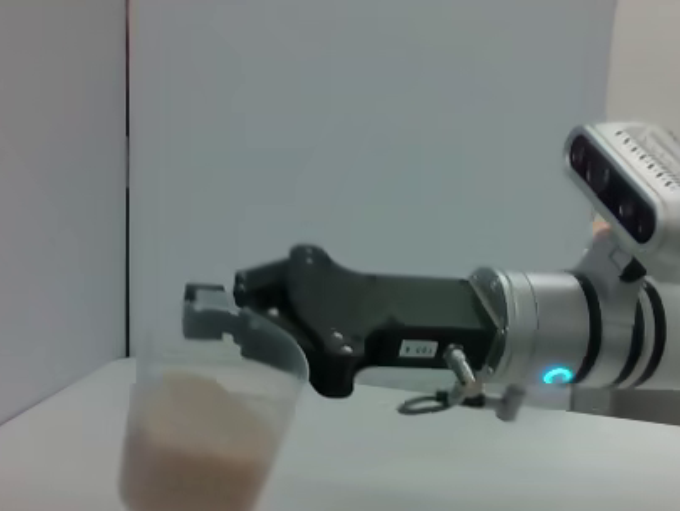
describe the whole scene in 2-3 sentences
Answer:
A silver robot arm comes in from the right, with a camera mounted on top and a black gripper at its end. The gripper's tip is at the rim of a clear cup partly filled with tan and brown contents. The surface is white and plain pale panels stand behind it.
Depth reading at the pale wall @ (348, 101)?
Answer:
Approx. 866 millimetres
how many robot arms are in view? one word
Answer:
One
Which is nearer to the camera, would you say: pixel (244, 41) or pixel (627, 36)?
Answer:
Pixel (244, 41)
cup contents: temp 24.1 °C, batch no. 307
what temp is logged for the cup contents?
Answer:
24.1 °C
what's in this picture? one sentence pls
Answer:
A robot arm with a black gripper reaches in from the right toward a translucent plastic cup holding something brownish, on a white surface.
